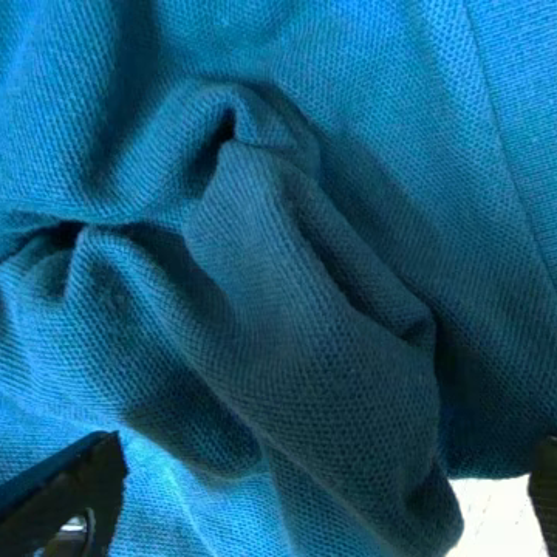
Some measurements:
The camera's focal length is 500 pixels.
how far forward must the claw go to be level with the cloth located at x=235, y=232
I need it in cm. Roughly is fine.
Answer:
around 2 centimetres
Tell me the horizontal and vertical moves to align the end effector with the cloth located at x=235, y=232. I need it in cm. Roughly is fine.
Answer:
left 2 centimetres, up 4 centimetres
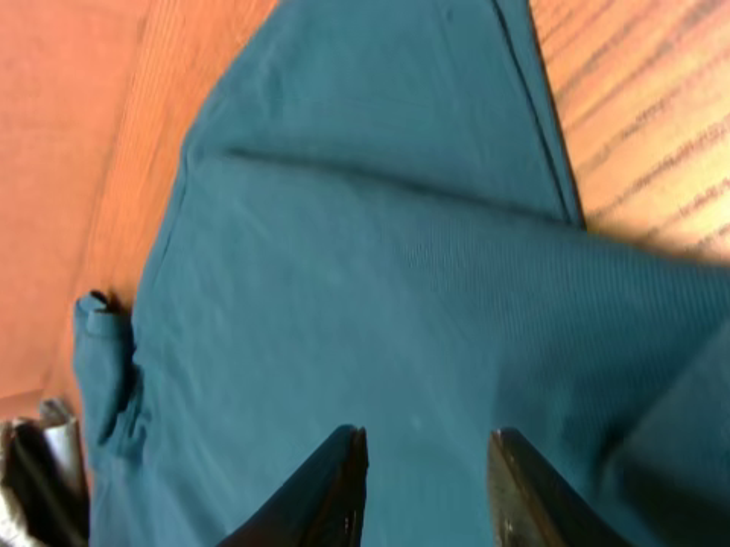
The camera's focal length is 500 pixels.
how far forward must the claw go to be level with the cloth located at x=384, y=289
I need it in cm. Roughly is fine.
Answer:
around 9 centimetres
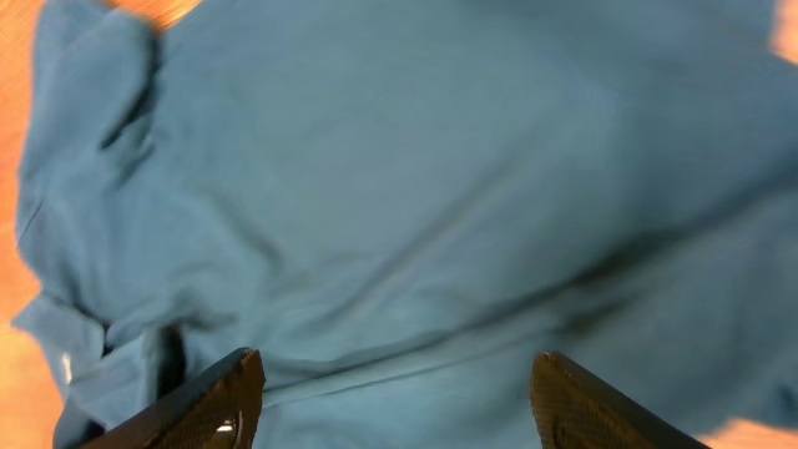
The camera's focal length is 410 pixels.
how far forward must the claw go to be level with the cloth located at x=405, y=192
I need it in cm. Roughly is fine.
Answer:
around 17 centimetres
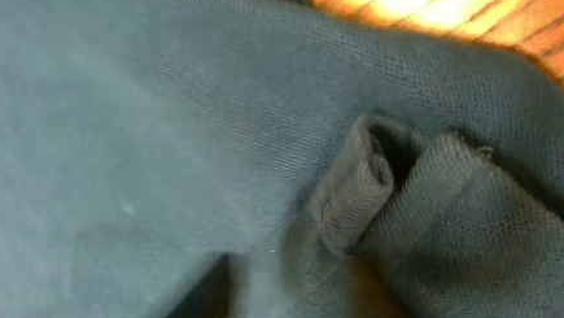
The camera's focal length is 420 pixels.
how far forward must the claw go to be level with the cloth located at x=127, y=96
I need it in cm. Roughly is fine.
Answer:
around 6 centimetres
